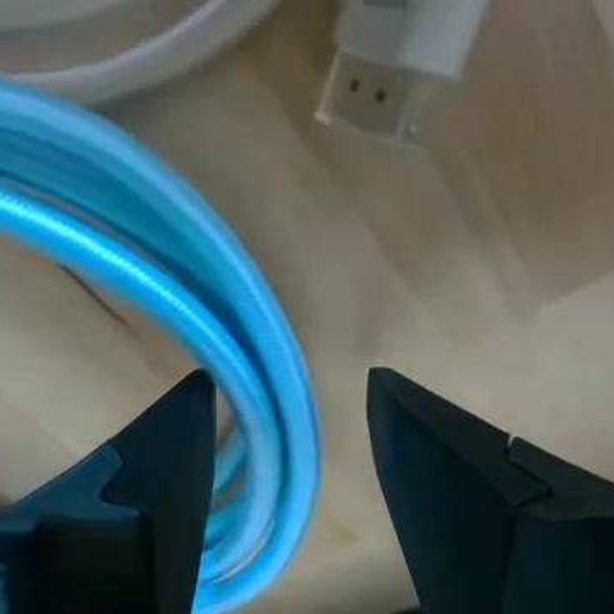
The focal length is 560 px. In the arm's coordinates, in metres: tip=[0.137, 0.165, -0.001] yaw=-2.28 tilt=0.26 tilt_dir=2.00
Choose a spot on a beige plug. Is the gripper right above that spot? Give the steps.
Beige plug: pixel (399, 70)
Where the gripper would land: (306, 400)
Offset right in the image ≈ 0.011 m
Offset up in the image ≈ 0.059 m
Image right, in the arm's axes = (cos(yaw), sin(yaw)) = (cos(-2.28), sin(-2.28)) = (-0.651, -0.759)
Image up, in the arm's axes = (-sin(yaw), cos(yaw)) = (0.759, -0.651)
Move = offset right × image right + offset up × image up = 0.011 × (-0.651, -0.759) + 0.059 × (0.759, -0.651) = (0.038, -0.047) m
Target = tip + move = (0.137, 0.165) + (0.038, -0.047) = (0.175, 0.118) m
Distance to move = √(0.038² + (-0.047)²) = 0.060 m
Lined up (within 0.02 m)? 0.060 ≥ 0.02, so no
